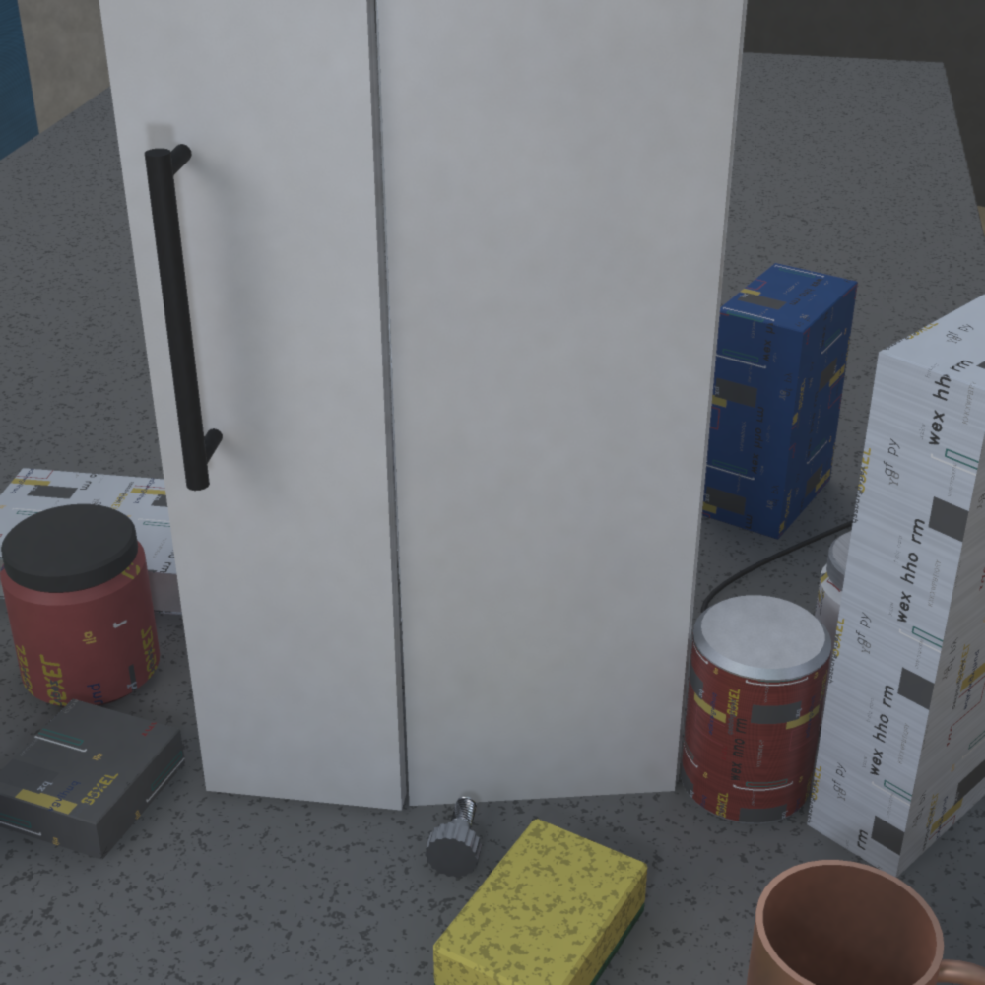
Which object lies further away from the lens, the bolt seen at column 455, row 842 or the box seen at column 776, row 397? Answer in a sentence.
When the bolt seen at column 455, row 842 and the box seen at column 776, row 397 are compared by camera distance, the farther is the box.
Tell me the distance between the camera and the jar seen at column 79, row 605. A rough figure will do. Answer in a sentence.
The jar seen at column 79, row 605 sits 0.86 meters from the camera.
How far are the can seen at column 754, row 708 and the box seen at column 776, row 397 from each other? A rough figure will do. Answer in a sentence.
As the crow flies, the can seen at column 754, row 708 to the box seen at column 776, row 397 is 0.31 meters.
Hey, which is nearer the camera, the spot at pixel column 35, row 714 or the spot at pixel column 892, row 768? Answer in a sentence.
Of the spot at pixel column 35, row 714 and the spot at pixel column 892, row 768, nearest the camera position is the spot at pixel column 892, row 768.
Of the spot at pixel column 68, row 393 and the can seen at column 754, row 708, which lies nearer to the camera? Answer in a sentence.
Comparing the spot at pixel column 68, row 393 with the can seen at column 754, row 708, the nearer to the camera is the can seen at column 754, row 708.
